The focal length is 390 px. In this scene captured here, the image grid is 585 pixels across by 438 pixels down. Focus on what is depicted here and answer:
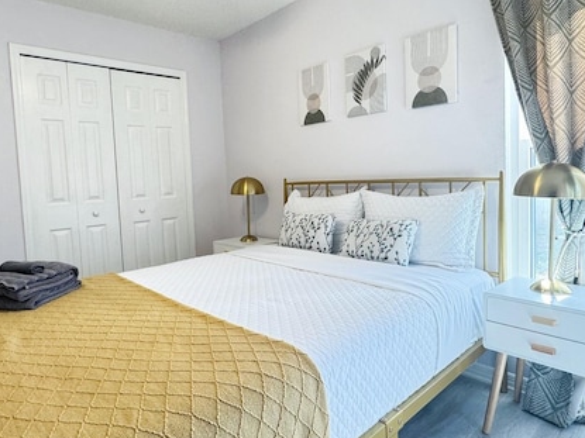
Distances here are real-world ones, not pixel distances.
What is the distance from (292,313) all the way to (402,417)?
1.74ft

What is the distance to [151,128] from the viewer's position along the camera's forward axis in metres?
3.49

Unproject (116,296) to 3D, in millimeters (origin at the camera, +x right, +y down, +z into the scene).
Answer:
(-805, 349, 1779)

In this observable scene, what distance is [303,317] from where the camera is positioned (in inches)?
55.3

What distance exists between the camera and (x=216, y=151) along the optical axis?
3977 mm

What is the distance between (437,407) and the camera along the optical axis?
6.77ft

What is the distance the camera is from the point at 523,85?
6.21 feet

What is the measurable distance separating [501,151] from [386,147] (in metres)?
0.72

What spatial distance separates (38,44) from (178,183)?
5.09ft

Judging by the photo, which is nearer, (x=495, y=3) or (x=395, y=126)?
(x=495, y=3)

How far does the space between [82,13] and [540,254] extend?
3.67 meters

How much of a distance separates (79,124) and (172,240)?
1.29 m

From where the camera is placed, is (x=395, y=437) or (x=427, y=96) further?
(x=427, y=96)

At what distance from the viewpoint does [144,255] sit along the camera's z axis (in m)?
3.54

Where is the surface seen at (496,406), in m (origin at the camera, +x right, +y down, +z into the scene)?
(1.02, 0.93, 2.03)

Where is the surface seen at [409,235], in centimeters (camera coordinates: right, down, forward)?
(64, 9, 214)

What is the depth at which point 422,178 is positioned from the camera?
2.43 m

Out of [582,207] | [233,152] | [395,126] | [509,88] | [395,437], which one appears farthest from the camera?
[233,152]

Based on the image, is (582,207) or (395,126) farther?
(395,126)

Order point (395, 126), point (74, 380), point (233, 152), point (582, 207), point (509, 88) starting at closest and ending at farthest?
1. point (74, 380)
2. point (582, 207)
3. point (509, 88)
4. point (395, 126)
5. point (233, 152)

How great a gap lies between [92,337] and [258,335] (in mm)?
567

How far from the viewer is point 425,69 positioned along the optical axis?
2.34 m

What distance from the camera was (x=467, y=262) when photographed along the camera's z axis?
6.79ft
